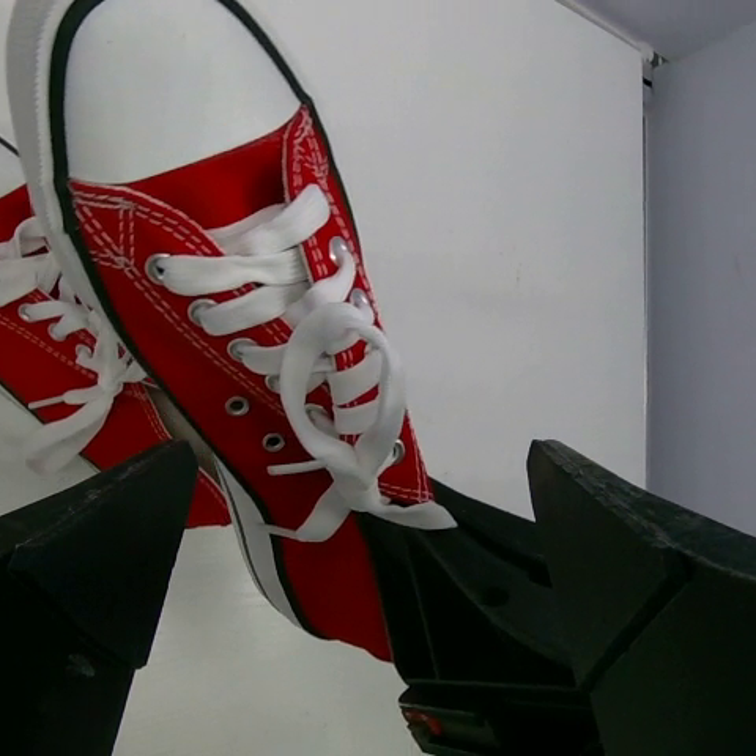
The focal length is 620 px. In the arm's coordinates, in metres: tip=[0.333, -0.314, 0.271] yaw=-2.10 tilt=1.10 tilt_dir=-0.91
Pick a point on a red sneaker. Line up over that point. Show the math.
Red sneaker: pixel (186, 188)
Spot straight below the gripper: (256, 450)
Offset right in the image ≈ -0.035 m
Offset up in the image ≈ 0.066 m
Image right, in the arm's axes = (cos(yaw), sin(yaw)) = (cos(-2.10), sin(-2.10)) = (-0.505, -0.863)
Image up, in the arm's axes = (-sin(yaw), cos(yaw)) = (0.863, -0.505)
Move = offset right × image right + offset up × image up = -0.035 × (-0.505, -0.863) + 0.066 × (0.863, -0.505) = (0.075, -0.003) m
Target = tip + move = (0.333, -0.314) + (0.075, -0.003) = (0.408, -0.317) m
Length of the move = √(0.075² + (-0.003)²) = 0.075 m
Lined up to begin with (within 0.02 m)? 0.075 ≥ 0.02, so no
